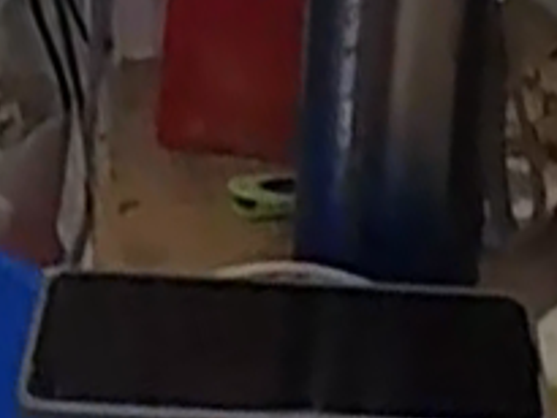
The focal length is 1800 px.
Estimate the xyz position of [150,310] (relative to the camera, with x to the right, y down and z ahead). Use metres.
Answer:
(-0.042, 0.034, 0.597)

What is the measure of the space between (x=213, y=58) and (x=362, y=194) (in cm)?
14.8

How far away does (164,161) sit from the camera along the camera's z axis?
768mm

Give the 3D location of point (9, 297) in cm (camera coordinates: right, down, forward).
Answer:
(-11.7, 3.9, 78.7)

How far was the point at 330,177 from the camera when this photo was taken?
64.9 centimetres

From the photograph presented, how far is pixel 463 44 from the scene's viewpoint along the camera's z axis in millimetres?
599

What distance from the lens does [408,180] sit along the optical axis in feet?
2.040

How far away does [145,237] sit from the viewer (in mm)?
729

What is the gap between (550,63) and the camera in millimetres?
696

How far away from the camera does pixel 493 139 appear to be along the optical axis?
2.064ft

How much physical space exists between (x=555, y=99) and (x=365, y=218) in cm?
11.8

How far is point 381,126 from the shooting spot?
0.617 m

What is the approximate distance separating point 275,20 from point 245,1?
17 mm

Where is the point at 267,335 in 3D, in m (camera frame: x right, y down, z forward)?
(-0.004, 0.043, 0.604)

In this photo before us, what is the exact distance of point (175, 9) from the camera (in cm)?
75.7
